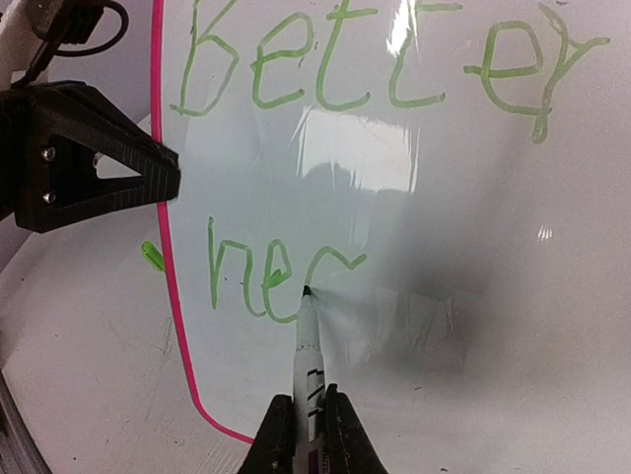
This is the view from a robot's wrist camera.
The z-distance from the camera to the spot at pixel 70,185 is 13.6cm.
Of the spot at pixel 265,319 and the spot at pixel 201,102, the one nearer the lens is the spot at pixel 201,102.
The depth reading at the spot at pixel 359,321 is 13.4cm.
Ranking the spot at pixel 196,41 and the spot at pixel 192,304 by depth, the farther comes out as the spot at pixel 192,304.
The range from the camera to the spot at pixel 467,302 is 11.6cm.
